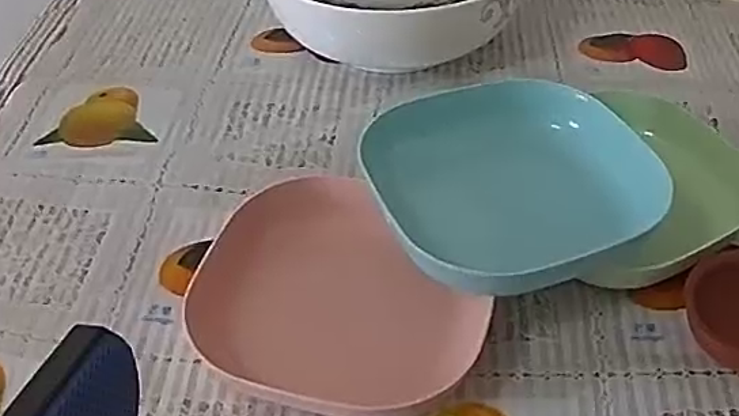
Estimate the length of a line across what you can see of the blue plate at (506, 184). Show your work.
Actual size ~ 13.8 cm
Opposite edges: (390, 221), (642, 141)
Apparent size = sqrt((642 - 390)**2 + (221 - 141)**2) = 264 px
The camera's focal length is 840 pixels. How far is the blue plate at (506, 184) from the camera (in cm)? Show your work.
Depth = focal length * actual size / apparent size = 840 * 13.8 / 264 = 43.9 cm
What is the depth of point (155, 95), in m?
0.55
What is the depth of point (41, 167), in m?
0.47
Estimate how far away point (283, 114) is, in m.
0.54
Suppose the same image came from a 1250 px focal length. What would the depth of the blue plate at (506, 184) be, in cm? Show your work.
Depth = focal length * actual size / apparent size = 1250 * 13.8 / 264 = 65.3 cm
